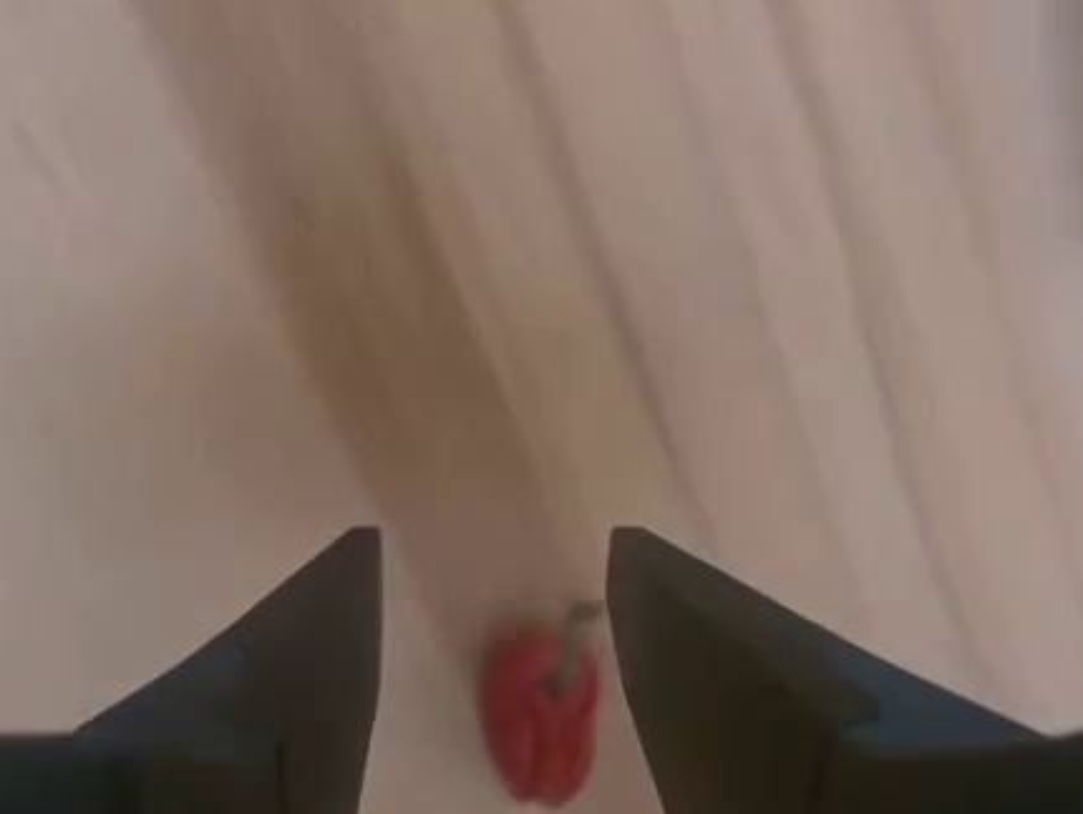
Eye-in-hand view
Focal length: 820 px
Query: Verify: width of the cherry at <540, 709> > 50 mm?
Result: No.
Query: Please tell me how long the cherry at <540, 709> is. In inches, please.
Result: From one end to the other, the cherry at <540, 709> is roughly 1.3 in.
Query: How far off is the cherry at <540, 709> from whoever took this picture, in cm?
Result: The range from the camera to the cherry at <540, 709> is 14.2 cm.
